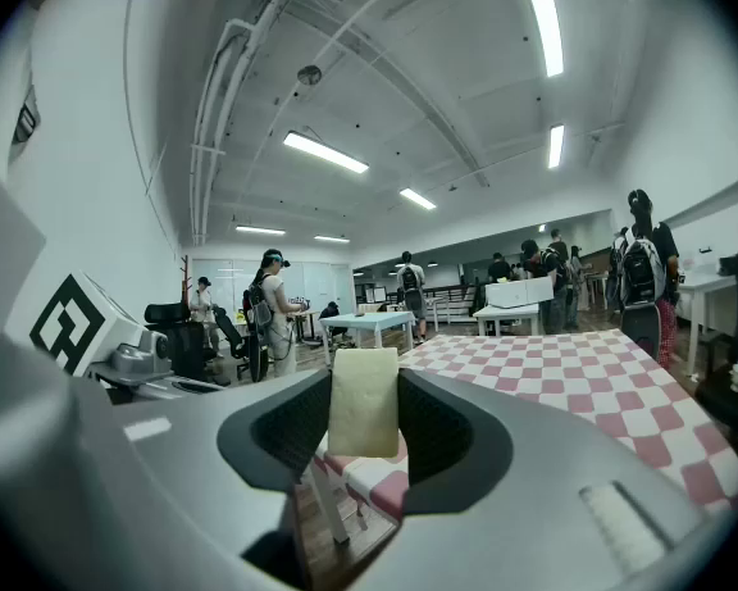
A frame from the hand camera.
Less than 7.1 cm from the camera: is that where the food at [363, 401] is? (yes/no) no
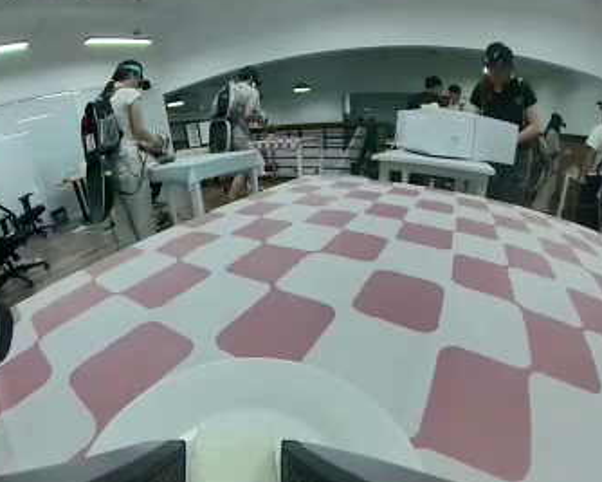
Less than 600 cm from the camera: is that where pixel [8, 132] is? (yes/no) yes
